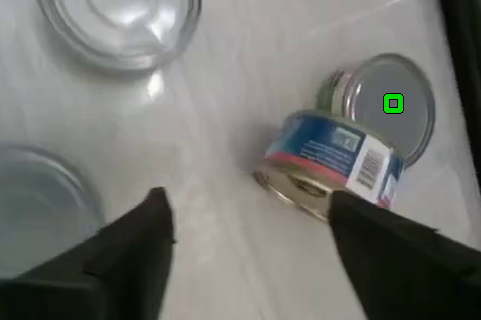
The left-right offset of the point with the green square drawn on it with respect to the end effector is 10.0 cm to the right.
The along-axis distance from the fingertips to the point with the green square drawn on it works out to 13.3 cm.
